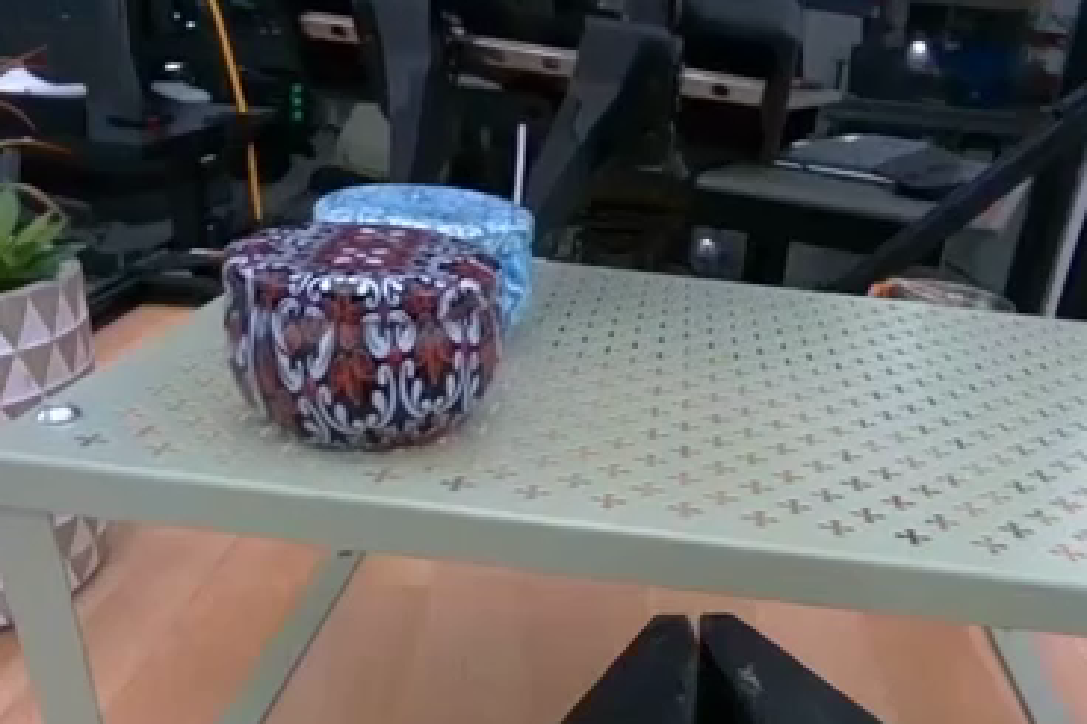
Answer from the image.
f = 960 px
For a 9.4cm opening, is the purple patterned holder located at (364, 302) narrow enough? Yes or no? Yes
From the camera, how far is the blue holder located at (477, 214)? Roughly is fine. Looks like 26cm.
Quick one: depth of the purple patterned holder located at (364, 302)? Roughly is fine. The depth is 18cm.
